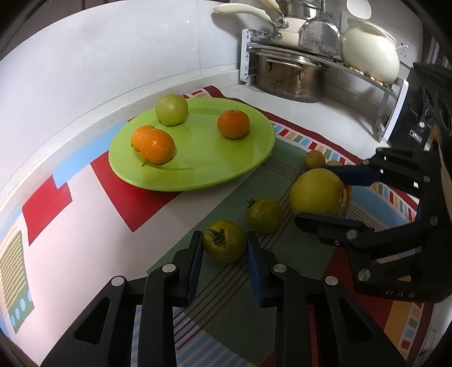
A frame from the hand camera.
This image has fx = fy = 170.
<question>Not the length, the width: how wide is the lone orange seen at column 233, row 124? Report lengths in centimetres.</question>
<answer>That'd be about 4.2 centimetres.</answer>
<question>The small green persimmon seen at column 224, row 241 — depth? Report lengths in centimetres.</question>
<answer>10.3 centimetres from the camera.</answer>
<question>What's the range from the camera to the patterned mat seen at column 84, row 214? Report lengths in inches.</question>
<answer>It's about 5.8 inches away.</answer>
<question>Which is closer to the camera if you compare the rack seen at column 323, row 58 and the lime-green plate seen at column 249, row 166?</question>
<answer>That's the lime-green plate.</answer>
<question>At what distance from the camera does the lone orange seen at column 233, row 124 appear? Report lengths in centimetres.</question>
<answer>It's roughly 19.8 centimetres from the lens.</answer>
